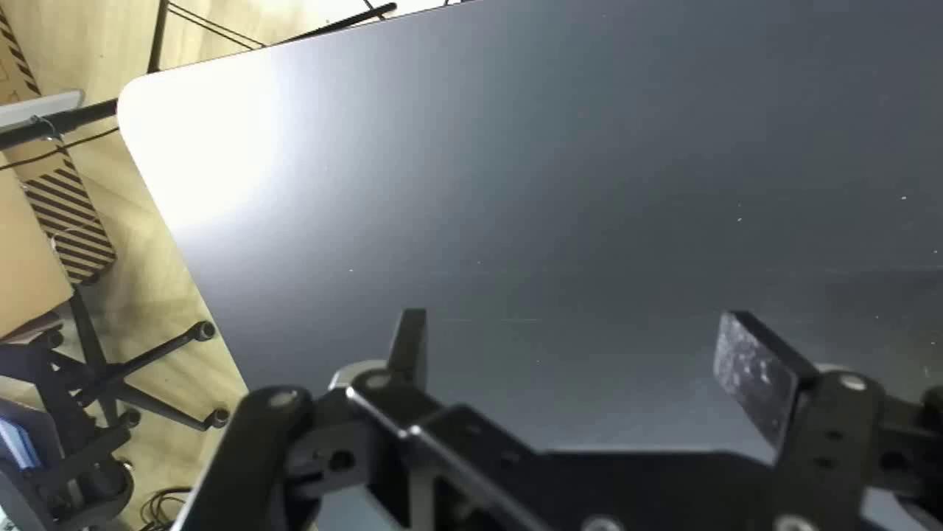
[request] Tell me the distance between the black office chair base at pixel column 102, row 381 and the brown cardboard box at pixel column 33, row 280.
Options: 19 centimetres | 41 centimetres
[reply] 41 centimetres
